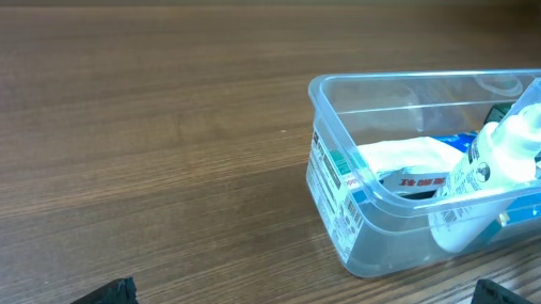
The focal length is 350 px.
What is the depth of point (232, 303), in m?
0.228
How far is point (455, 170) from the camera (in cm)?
27.3
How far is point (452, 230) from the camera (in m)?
0.232
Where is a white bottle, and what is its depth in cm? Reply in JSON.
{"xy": [495, 166], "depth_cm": 22.5}
